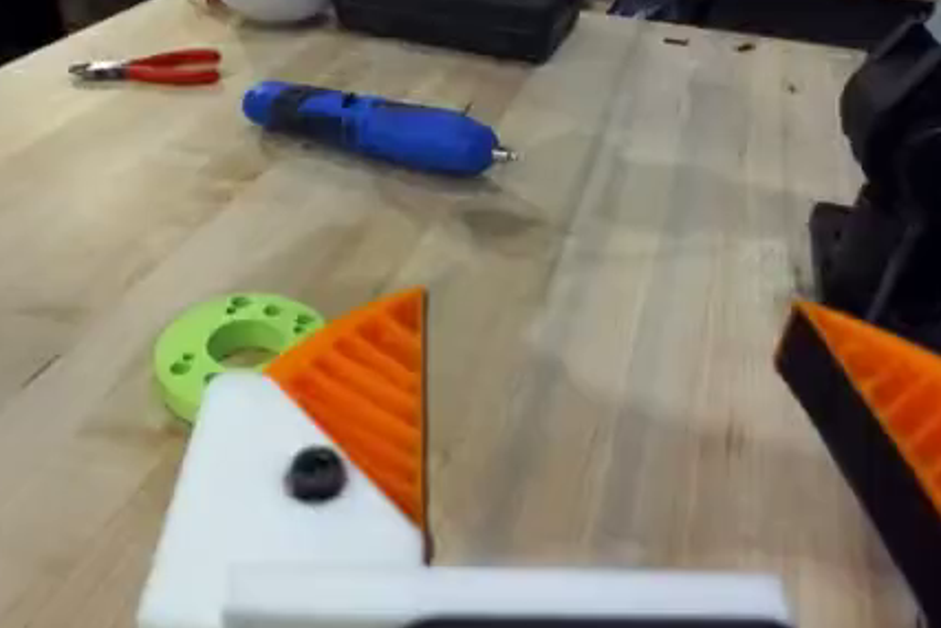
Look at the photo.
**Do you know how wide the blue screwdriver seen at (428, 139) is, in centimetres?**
4.0 cm.

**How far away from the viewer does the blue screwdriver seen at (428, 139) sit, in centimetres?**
56.8 cm.

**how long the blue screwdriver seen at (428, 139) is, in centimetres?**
21.5 cm.

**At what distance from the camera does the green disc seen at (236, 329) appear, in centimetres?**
41.5 cm.

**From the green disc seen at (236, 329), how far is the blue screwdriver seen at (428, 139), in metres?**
0.223 m.

